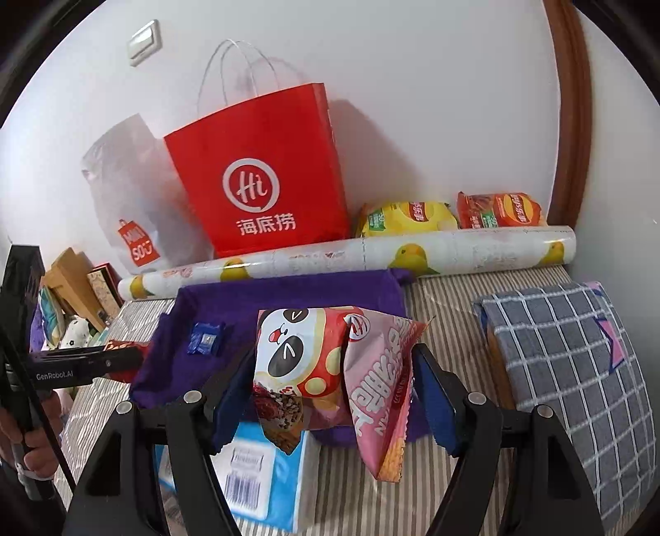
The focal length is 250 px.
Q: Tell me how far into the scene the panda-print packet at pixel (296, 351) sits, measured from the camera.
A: 8.7 cm
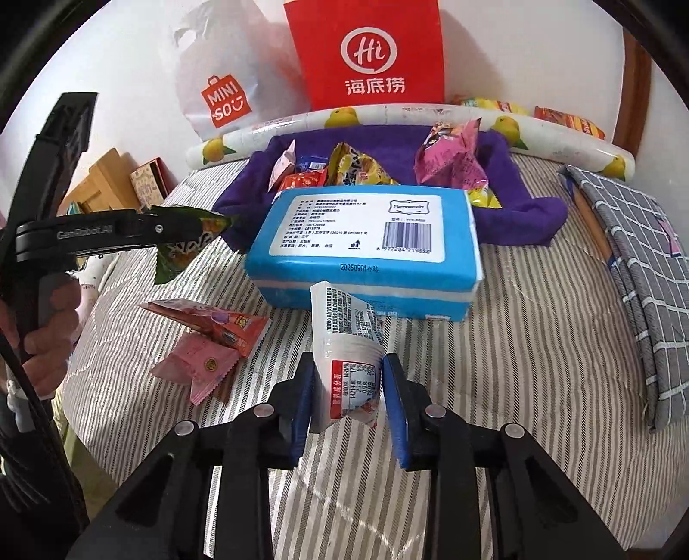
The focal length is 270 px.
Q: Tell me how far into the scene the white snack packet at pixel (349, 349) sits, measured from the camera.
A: 11.2 cm
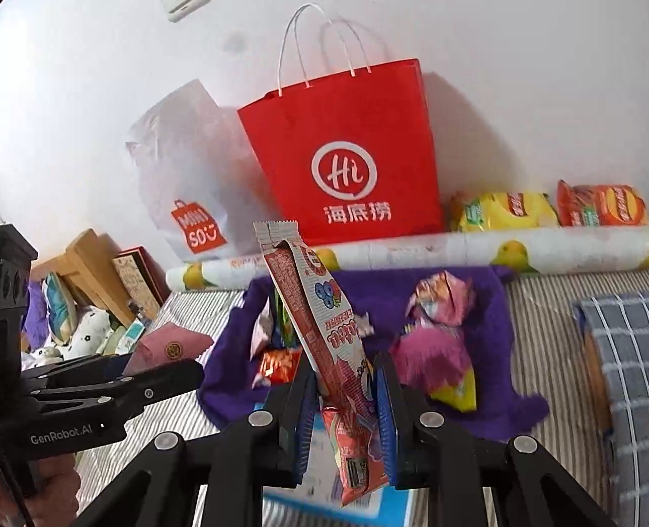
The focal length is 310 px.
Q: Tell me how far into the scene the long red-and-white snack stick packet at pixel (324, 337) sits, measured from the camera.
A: 10.9 cm
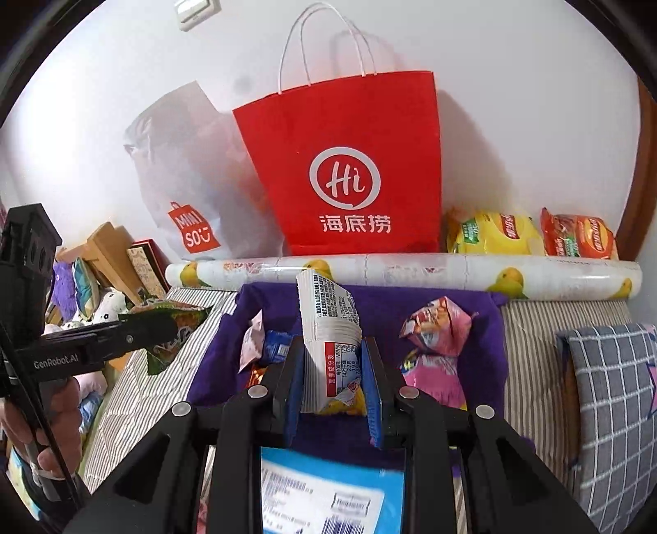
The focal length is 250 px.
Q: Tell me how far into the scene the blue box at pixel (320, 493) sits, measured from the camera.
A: 14.2 cm
